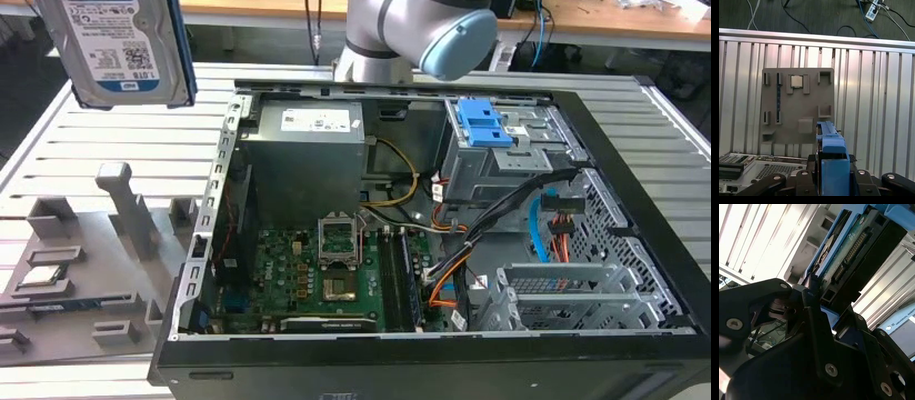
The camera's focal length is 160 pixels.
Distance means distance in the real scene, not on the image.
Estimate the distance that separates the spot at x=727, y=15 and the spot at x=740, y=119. About 50 in
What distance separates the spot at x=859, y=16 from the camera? About 52 in
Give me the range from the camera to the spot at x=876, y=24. About 52 in
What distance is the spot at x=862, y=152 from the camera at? About 18 in
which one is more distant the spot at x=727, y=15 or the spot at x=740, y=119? The spot at x=727, y=15
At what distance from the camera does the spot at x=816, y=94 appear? About 18 in
